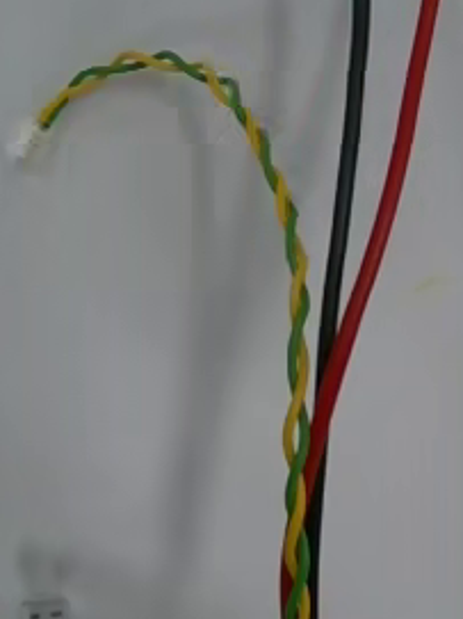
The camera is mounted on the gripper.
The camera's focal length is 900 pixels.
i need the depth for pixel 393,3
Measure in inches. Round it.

5 in

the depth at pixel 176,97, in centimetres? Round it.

13 cm

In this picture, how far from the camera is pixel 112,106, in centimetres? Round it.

13 cm

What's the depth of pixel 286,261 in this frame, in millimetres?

135 mm

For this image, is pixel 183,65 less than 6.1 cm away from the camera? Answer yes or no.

No

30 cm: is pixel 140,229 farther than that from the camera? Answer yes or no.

No

